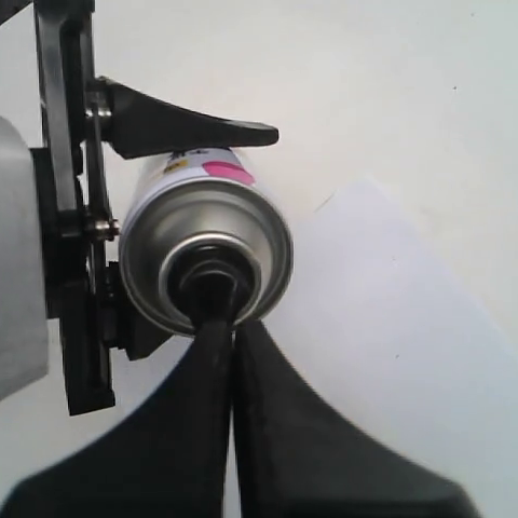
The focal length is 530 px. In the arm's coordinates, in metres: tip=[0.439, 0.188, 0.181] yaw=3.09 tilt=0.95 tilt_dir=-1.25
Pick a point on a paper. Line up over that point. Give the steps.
Paper: at (379, 328)
Where the gripper would land: (393, 470)
Error right in the image ≈ 0.003 m
Error up in the image ≈ 0.075 m
Image right, in the arm's axes = (cos(yaw), sin(yaw)) = (cos(3.09), sin(3.09)) = (-0.999, 0.052)
Image up, in the arm's axes = (-sin(yaw), cos(yaw)) = (-0.052, -0.999)
Move = error right * image right + error up * image up = 0.003 * (-0.999, 0.052) + 0.075 * (-0.052, -0.999) = (-0.007, -0.075) m
New position = tip + move = (0.439, 0.188) + (-0.007, -0.075) = (0.432, 0.113) m
Distance to move = sqrt((-0.007)^2 + (-0.075)^2) = 0.075 m
Lined up before the move (within 0.02 m)? 0.075 >= 0.02, so no
